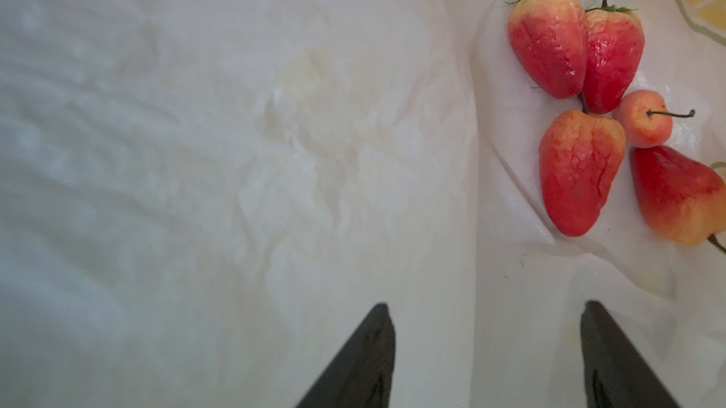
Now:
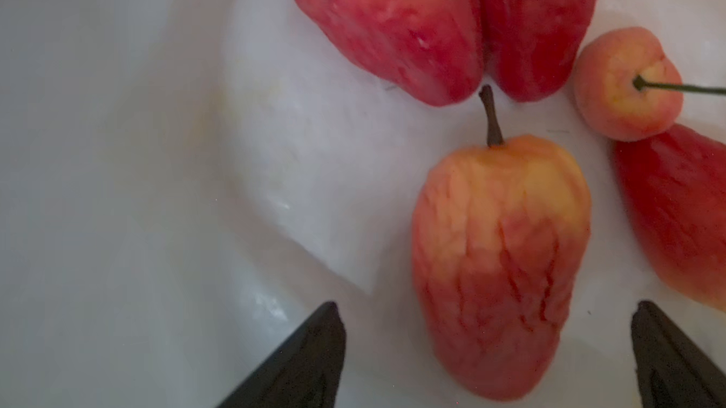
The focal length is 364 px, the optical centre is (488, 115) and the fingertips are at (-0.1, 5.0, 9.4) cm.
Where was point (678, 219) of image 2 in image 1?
[659, 184]
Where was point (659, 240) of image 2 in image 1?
[649, 196]
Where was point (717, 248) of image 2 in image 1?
[676, 197]
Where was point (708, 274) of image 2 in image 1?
[670, 210]
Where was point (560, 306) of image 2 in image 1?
[605, 187]
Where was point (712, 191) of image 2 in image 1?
[678, 173]
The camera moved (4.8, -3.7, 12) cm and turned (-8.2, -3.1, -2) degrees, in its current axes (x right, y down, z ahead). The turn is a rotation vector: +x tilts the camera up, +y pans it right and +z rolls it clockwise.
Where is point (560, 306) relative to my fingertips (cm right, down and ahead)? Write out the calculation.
In image 1: (605, 187)
Lens distortion: small
Corrected for the turn = (605, 187) rotated by (8.2, 3.1, 2) degrees = (623, 139)
Parallax in y = 139 - 306 = -167 px
Pixels from centre = 139 - 115 = 24 px
Depth = (focal length * move down - pixels from centre * move ahead) / parallax = (364 * (-3.7) - 24 * 12) / (-167) = (-1346.8 - 288) / (-167) = -1634.8 / (-167) = 9.8 cm
Right of the camera ≈ 1.9 cm
Down from the camera ≈ 4.8 cm
Offset = (right, down, depth) - fingertips = (1.9, 4.8, 9.8) - (-0.1, 5.0, 9.4) = (2.0, -0.2, 0.4) cm
If I closed now, would that point be between the fingertips? maybe
